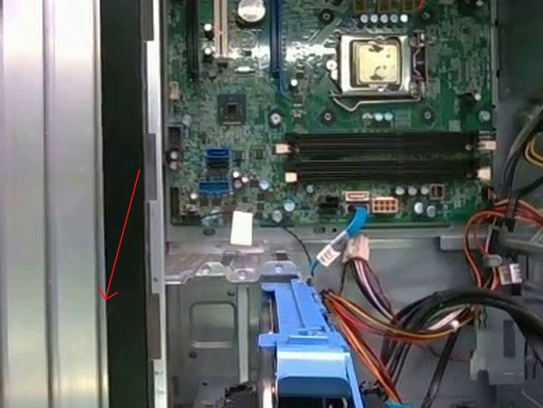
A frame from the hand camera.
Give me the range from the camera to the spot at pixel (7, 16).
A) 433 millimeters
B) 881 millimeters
A
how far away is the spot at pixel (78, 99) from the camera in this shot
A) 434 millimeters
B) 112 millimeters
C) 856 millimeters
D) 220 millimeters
A
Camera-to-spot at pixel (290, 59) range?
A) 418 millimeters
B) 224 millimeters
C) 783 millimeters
A
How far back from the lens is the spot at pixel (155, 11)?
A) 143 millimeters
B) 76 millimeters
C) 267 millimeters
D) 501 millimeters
C
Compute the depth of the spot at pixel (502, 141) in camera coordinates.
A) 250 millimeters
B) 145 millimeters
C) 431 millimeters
C
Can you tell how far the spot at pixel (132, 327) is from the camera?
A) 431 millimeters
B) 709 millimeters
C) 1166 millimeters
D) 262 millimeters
D
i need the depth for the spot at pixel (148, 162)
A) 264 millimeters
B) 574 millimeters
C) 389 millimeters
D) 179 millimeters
A
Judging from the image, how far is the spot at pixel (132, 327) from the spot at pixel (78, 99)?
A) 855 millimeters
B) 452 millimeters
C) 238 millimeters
C
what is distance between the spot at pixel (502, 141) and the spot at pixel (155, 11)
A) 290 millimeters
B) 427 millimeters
A
